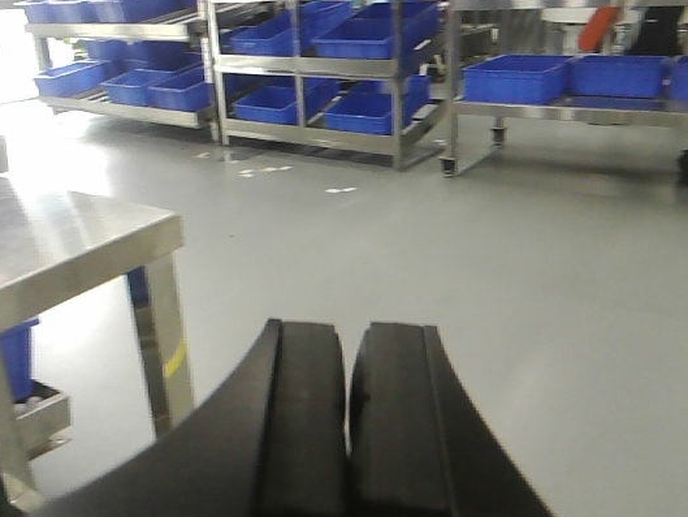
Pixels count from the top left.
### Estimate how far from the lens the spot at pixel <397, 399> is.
approximately 0.09 m

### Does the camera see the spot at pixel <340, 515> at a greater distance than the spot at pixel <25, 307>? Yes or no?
no

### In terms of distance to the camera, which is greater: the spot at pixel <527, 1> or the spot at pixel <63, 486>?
the spot at pixel <527, 1>

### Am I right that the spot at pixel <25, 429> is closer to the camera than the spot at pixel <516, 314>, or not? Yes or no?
yes

